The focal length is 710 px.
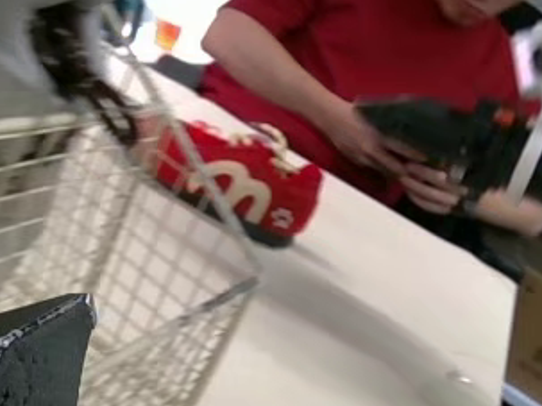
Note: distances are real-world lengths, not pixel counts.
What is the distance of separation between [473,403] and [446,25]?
806mm

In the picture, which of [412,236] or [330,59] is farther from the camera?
[330,59]

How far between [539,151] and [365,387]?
20.0 centimetres

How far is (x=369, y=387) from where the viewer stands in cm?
43.1

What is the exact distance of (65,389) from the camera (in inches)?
3.44

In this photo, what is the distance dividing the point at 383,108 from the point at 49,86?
1.147 feet

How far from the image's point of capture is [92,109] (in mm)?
216

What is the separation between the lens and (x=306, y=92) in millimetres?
1051

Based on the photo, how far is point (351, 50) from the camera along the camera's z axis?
1126 mm

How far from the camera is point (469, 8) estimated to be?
111.1cm

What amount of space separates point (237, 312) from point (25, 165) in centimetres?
9.6

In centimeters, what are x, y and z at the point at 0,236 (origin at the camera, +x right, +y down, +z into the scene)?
(-10.0, 1.3, 26.0)

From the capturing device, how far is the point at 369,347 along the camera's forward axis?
473mm

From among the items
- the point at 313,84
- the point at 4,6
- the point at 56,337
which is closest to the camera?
the point at 56,337

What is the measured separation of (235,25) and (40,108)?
91.5cm

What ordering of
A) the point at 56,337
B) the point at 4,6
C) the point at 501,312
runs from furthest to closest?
the point at 501,312 > the point at 4,6 > the point at 56,337

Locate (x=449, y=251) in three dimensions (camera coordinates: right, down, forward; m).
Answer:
(0.183, 0.050, 0.718)

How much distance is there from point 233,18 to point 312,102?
187mm

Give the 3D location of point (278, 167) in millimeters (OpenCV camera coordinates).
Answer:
(6, -25, 525)

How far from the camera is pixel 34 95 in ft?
0.695

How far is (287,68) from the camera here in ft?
3.487

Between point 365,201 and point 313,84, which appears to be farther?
point 313,84

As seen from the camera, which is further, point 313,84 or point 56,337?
point 313,84
